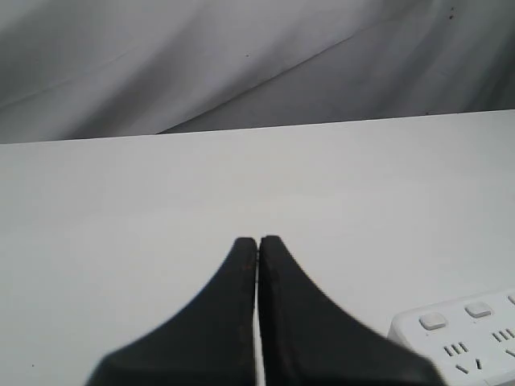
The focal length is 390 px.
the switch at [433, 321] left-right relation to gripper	right
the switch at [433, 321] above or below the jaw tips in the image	below
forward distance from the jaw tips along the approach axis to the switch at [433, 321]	13.1 cm
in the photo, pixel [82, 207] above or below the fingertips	above
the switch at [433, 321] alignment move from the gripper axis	right: 12.5 cm / down: 12.7 cm
